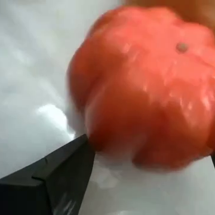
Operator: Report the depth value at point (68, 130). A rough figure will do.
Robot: about 121 mm
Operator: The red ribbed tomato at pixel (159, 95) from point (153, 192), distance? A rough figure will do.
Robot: about 80 mm
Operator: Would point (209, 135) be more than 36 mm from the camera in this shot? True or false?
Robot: true
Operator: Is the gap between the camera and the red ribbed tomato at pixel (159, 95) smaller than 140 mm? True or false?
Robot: true
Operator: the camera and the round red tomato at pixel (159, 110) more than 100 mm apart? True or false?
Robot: false
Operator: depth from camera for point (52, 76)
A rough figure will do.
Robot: about 130 mm
